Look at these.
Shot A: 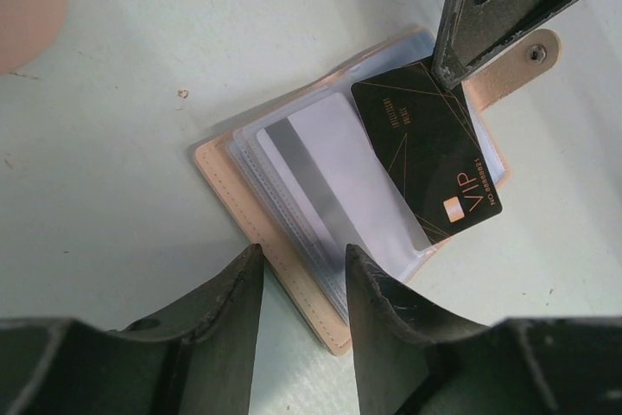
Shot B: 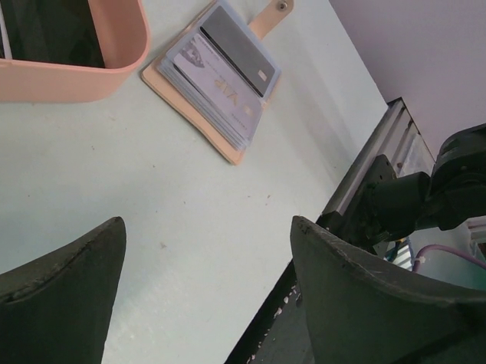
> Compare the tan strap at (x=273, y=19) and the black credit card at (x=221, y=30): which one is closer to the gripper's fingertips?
the black credit card
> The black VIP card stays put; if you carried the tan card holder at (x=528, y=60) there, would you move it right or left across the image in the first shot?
left
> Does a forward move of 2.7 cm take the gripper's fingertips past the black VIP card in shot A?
no
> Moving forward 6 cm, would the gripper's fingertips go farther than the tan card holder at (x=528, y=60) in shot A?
no
